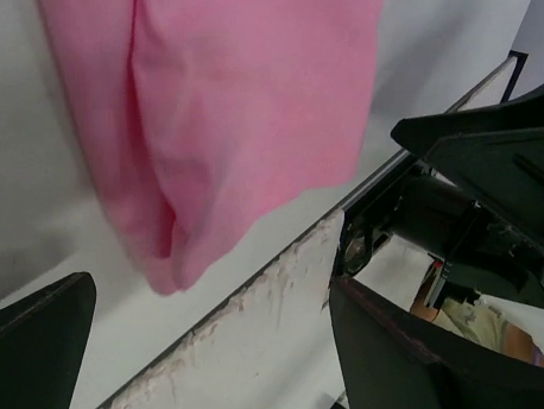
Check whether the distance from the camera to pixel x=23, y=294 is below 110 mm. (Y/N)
N

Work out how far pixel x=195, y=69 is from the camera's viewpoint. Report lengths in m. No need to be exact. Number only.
0.14

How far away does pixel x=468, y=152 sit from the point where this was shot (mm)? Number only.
218

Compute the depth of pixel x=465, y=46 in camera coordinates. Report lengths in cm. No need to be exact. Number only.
41

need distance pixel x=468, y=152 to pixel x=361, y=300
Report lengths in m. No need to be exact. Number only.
0.13

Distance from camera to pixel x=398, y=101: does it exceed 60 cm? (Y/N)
N

